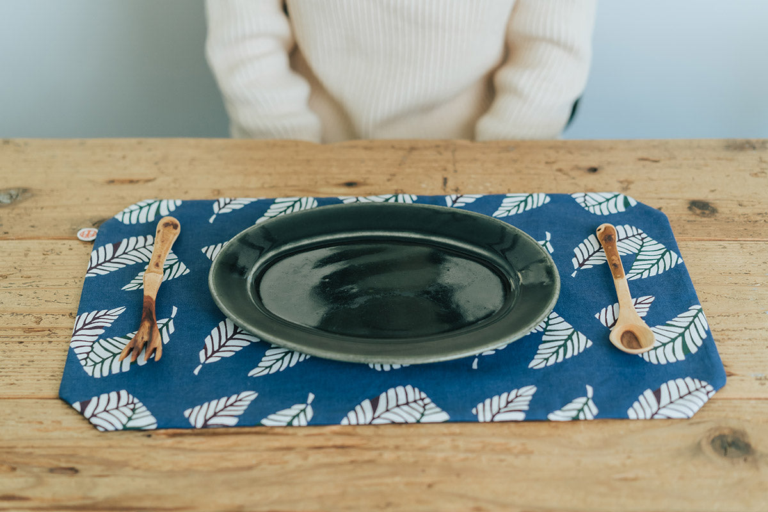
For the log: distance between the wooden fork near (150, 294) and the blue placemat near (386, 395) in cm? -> 18.7 cm
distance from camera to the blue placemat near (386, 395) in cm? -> 49.1 cm
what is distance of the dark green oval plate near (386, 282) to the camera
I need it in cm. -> 55.7 cm
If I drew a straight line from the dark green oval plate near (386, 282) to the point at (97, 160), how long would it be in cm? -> 34.7 cm
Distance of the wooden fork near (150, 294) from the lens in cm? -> 55.3 cm
